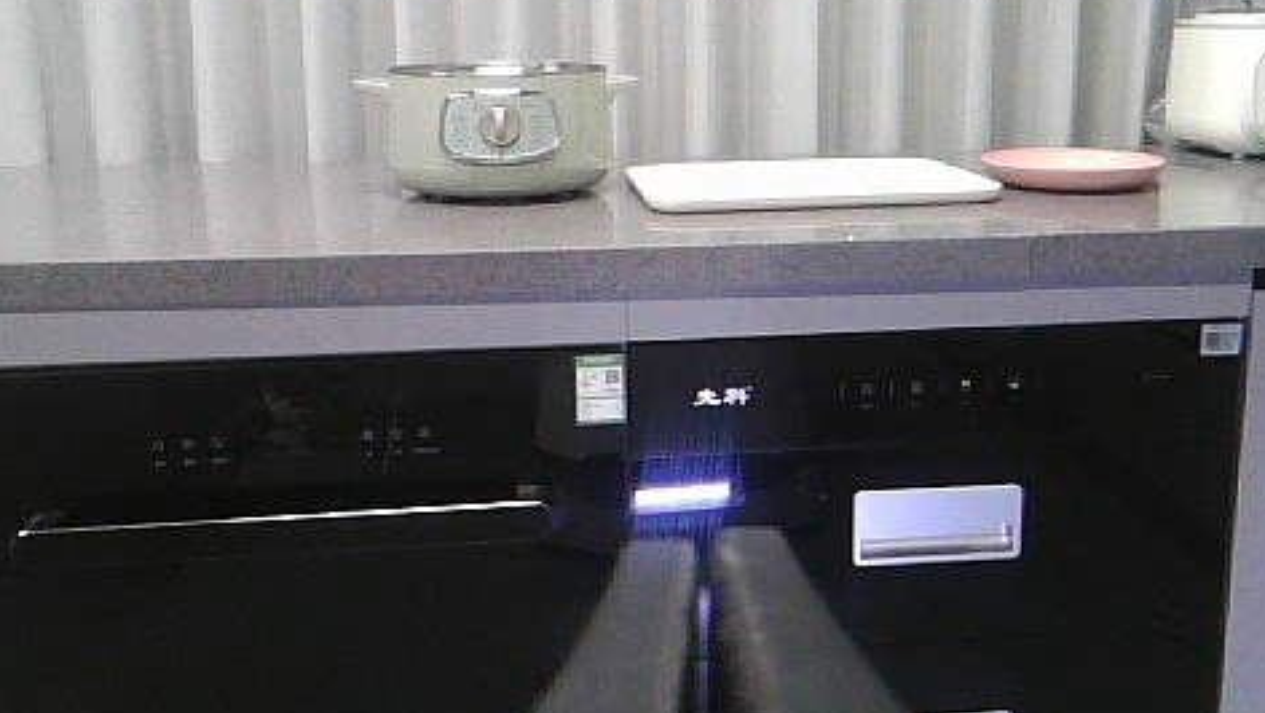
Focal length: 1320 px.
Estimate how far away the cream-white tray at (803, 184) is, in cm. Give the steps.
Real size ≈ 39.2 cm
Edge pixels: (631, 189), (995, 180)
Size in pixels = √((995 − 631)² + (189 − 180)²) = 364 px
Distance = focal length × real size ÷ size in pixels = 1320 × 39.2 ÷ 364 = 142.2 cm
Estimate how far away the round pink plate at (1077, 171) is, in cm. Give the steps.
Real size ≈ 18.1 cm
Edge pixels: (987, 171), (1161, 171)
Size in pixels = 1161 − 987 = 174 px
Distance = focal length × real size ÷ size in pixels = 1320 × 18.1 ÷ 174 = 137.3 cm
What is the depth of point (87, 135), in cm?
173.0
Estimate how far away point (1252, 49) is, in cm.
163.0
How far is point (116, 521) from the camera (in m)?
1.15
